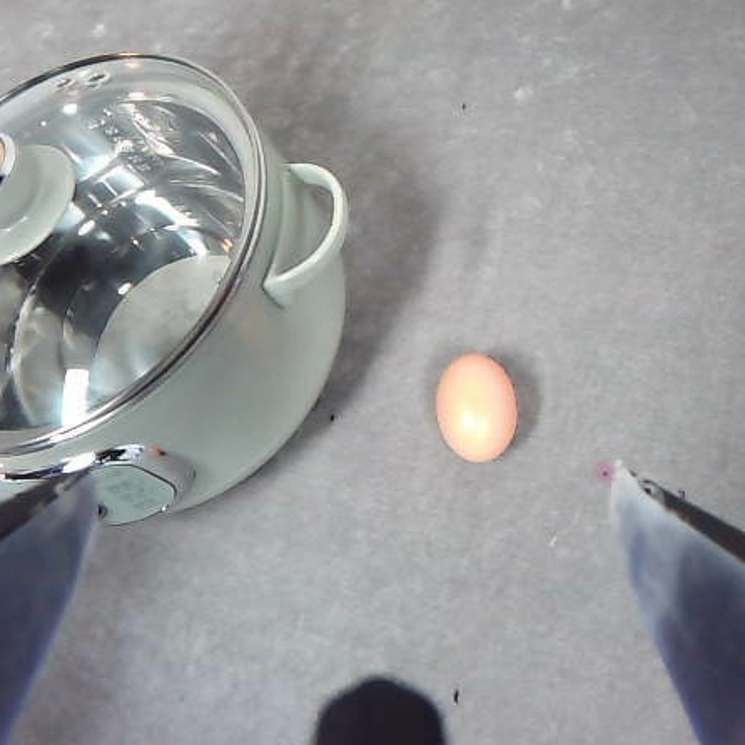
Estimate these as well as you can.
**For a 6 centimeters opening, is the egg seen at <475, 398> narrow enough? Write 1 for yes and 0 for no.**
1

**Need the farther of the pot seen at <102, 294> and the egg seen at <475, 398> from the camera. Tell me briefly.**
The pot lies farther out.

